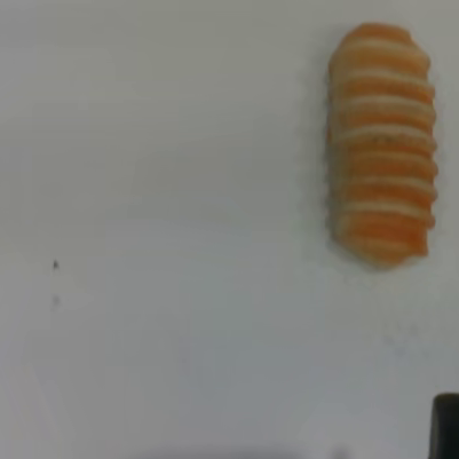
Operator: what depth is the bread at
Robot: Measured from the camera, the bread is 14.8 inches away.
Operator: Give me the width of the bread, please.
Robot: For the bread, the width is 2.3 inches.
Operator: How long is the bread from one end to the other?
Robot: The real-world length of the bread comes to approximately 5.4 inches.
